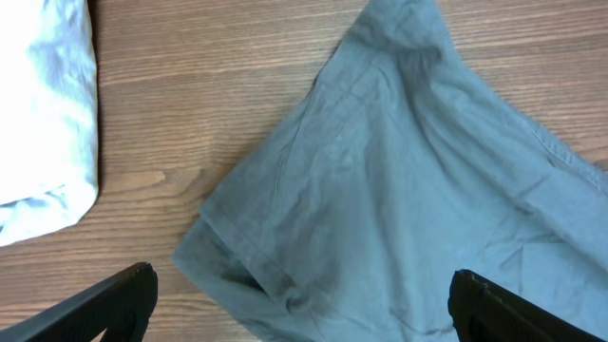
What's the distance from the claw tips to the cloth located at <408, 184>? Tell me briefly.
About 0.221 meters straight-line.
